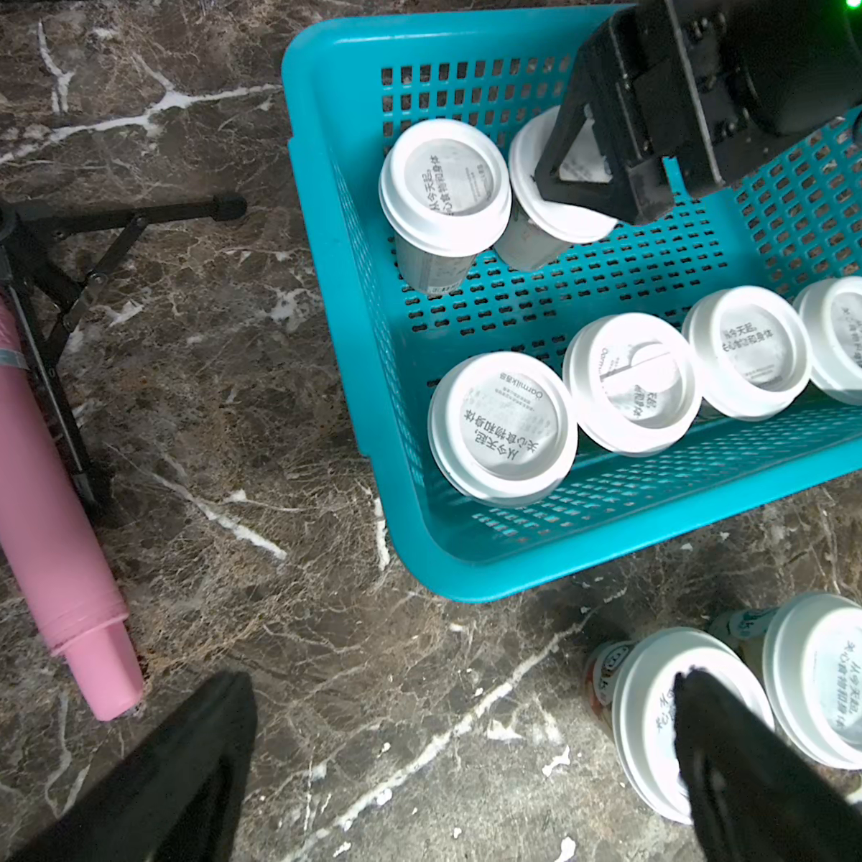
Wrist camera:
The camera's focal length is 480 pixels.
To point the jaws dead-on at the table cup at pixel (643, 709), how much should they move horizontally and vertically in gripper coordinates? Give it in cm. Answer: In the tool frame, pointing the fingers straight at the table cup at pixel (643, 709) calls for a shift of 7.6 cm right and 10.7 cm down.
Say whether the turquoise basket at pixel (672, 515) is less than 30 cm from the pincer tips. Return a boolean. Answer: true
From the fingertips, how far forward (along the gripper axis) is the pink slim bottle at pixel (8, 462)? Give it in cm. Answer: To be level with the pink slim bottle at pixel (8, 462), the gripper must still advance 13.0 cm.
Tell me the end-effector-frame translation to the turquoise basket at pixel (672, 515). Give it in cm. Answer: In the end effector's own frame, reaching the turquoise basket at pixel (672, 515) takes a move of 8.7 cm right, 3.5 cm down and 9.9 cm forward.
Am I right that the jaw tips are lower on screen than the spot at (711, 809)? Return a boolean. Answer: False.
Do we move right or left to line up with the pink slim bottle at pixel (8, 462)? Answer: To center on the pink slim bottle at pixel (8, 462), the arm must translate left.
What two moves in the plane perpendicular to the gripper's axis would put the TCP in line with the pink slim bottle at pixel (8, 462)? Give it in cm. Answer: Aligning the claw with the pink slim bottle at pixel (8, 462) in the tool frame takes 21.1 cm left and 3.1 cm down.
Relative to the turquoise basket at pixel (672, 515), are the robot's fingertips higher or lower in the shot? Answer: The robot's fingertips are lower in the shot.
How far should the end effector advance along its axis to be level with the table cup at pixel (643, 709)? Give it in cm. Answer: The fingertips would draw even with the table cup at pixel (643, 709) after a forward move of 6.8 cm.
